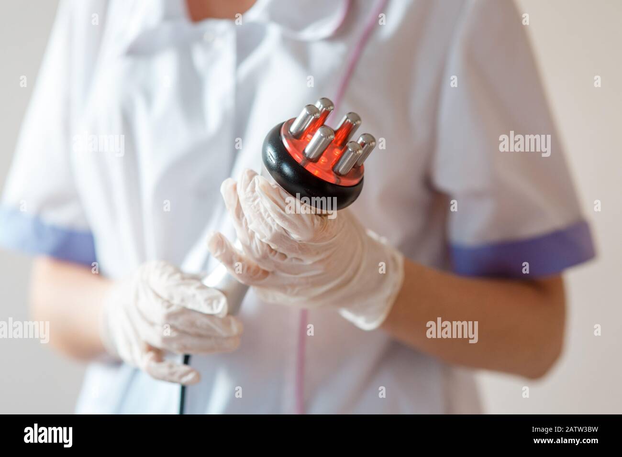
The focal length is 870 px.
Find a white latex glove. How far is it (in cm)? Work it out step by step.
Location: (307, 254)
Opposite edges: (225, 204), (395, 297)
Size in the image = √((395 − 225)² + (297 − 204)²) = 194 px
Physical size ≈ 13.9 cm
Depth = focal length × physical size / size in the image = 870 × 13.9 / 194 = 62.3 cm
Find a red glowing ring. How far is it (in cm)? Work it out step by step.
Location: (322, 161)
Opposite edges: (280, 134), (358, 183)
Size in the image = √((358 − 280)² + (183 − 134)²) = 92 px
Physical size ≈ 5.7 cm
Depth = focal length × physical size / size in the image = 870 × 5.7 / 92 = 53.9 cm
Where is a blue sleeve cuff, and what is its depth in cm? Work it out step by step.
Location: (527, 250)
Opposite edges: (453, 266), (593, 244)
Size in the image = √((593 − 453)² + (266 − 244)²) = 142 px
Physical size ≈ 12.2 cm
Depth = focal length × physical size / size in the image = 870 × 12.2 / 142 = 74.7 cm
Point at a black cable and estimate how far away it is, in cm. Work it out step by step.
Location: (183, 386)
Opposite edges: (180, 413), (187, 353)
Size in the image = √((187 − 180)² + (413 − 353)²) = 60 px
Physical size ≈ 4.8 cm
Depth = focal length × physical size / size in the image = 870 × 4.8 / 60 = 69.6 cm
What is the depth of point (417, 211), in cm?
76.9
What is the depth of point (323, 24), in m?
0.73
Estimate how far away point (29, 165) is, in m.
0.82
